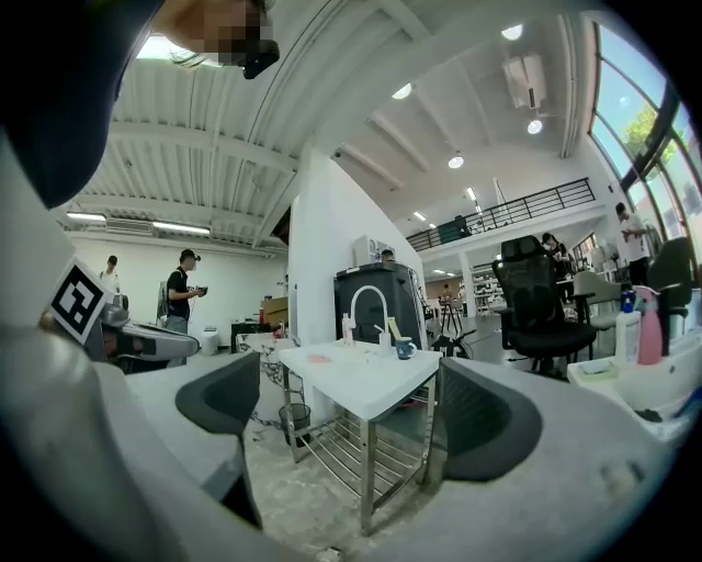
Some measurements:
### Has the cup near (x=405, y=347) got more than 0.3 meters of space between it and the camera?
Yep

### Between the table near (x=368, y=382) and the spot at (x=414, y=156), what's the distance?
6.65 meters

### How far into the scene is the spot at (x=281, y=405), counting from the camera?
1.01 meters

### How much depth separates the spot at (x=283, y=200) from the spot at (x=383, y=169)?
3.29 meters

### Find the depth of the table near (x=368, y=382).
0.47 meters

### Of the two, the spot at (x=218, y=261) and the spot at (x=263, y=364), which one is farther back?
The spot at (x=218, y=261)

